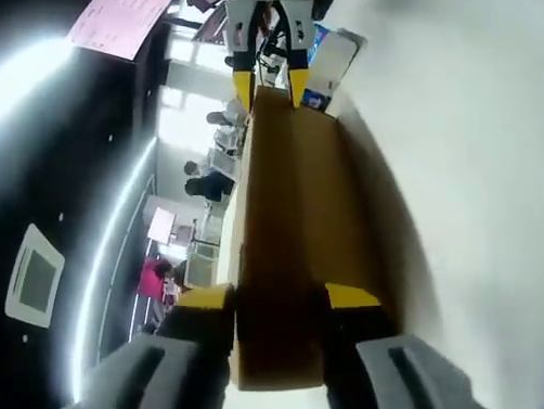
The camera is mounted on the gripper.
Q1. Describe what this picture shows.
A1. A sideways wide-angle view shows yellow-tipped gripper fingers around a brown box on a white surface, with people and monitors in a room with a dark ceiling and bright strip lights behind.

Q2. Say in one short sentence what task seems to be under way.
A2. A gripper seems to be handling a brown cardboard box on a white surface.

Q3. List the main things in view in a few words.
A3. brown box, yellow-tipped grippers, white surface, people, monitors, strip lights, pink sheet

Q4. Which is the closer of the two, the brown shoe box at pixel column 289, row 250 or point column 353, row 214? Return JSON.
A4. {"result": "brown shoe box at pixel column 289, row 250"}

